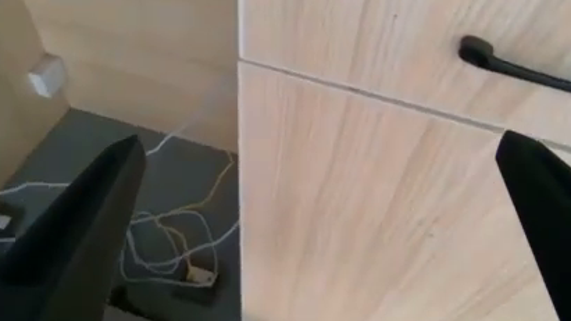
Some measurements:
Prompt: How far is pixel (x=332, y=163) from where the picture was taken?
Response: Roughly 19.1 inches.

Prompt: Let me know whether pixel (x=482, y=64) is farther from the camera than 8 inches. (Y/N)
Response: Y

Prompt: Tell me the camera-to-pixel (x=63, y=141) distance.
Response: The camera is 50.0 inches from pixel (x=63, y=141).

